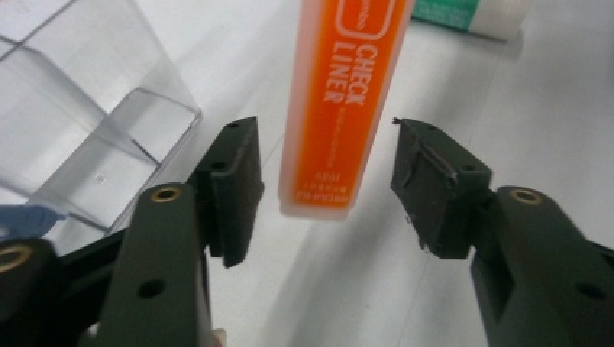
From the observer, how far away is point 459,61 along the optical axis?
0.19m

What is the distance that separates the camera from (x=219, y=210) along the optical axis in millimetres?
82

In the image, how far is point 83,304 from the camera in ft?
0.22

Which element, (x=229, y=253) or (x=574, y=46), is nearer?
(x=229, y=253)

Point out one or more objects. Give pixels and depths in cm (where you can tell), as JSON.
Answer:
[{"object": "highlighter", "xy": [336, 109]}, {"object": "green-and-white tube", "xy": [465, 16], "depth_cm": 18.6}]

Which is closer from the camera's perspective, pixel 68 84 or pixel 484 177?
pixel 484 177

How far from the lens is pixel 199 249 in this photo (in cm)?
6.3

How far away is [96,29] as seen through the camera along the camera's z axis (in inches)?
4.53

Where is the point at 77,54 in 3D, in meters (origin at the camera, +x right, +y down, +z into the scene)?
(-0.083, -0.043, 0.113)

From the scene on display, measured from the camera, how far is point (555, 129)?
16.1 cm

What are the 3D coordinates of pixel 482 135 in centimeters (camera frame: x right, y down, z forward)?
(9.2, -2.0, 16.4)

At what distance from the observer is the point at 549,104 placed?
0.17 metres

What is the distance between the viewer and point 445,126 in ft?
0.55

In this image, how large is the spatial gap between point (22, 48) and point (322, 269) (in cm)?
13.3

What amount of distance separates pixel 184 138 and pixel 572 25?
9.72 inches

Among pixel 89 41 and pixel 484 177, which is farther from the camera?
pixel 89 41

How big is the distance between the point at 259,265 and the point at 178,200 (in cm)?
7.8

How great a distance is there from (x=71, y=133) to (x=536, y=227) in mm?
227
